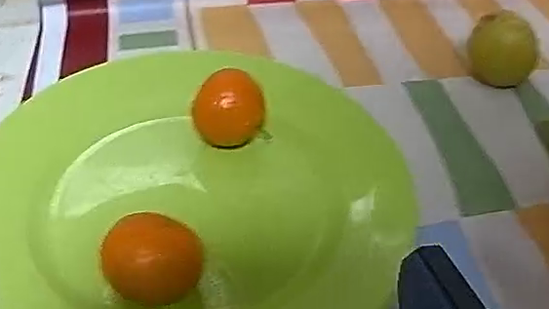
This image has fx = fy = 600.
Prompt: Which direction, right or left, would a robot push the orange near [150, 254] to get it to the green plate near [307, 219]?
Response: Right.

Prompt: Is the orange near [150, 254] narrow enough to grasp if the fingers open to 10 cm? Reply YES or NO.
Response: YES.

